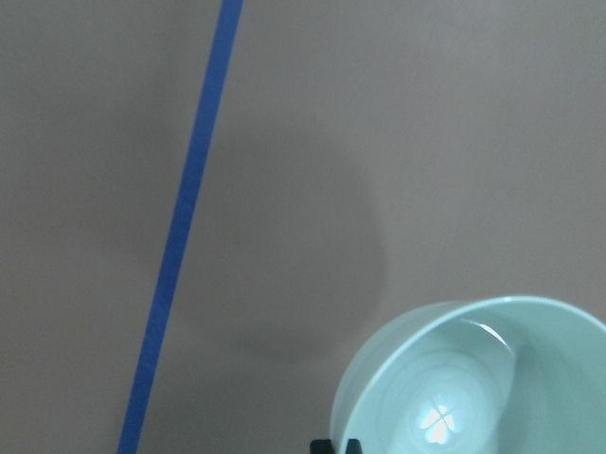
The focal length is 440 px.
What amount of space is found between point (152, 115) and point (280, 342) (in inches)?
5.47

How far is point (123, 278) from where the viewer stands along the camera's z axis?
0.753 ft

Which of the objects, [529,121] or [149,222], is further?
[529,121]

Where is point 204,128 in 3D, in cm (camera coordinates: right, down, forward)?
(-5.1, -5.3, 22.8)

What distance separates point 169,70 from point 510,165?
0.645 feet

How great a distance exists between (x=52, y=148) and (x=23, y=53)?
4.7 cm

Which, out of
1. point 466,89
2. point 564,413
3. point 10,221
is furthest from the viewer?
point 466,89

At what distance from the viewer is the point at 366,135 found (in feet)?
0.795

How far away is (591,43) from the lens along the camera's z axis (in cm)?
25.9

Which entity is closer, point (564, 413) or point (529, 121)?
point (564, 413)

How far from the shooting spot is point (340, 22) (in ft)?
0.769

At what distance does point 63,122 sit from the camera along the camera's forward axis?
21.8cm

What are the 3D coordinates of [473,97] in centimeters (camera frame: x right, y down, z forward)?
(9.7, -7.5, 24.9)

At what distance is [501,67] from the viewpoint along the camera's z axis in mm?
251

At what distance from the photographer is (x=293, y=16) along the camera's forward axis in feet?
0.755

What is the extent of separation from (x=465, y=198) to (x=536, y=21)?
109 millimetres

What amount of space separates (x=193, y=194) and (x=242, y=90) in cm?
6.0

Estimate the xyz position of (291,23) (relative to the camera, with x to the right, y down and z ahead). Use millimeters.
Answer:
(-6, -108, 230)

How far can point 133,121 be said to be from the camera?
8.77 inches

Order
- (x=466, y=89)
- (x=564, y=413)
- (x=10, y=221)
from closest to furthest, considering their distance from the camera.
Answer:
1. (x=564, y=413)
2. (x=10, y=221)
3. (x=466, y=89)

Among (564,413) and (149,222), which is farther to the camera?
(149,222)

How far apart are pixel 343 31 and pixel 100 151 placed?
0.462ft

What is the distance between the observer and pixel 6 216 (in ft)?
0.712
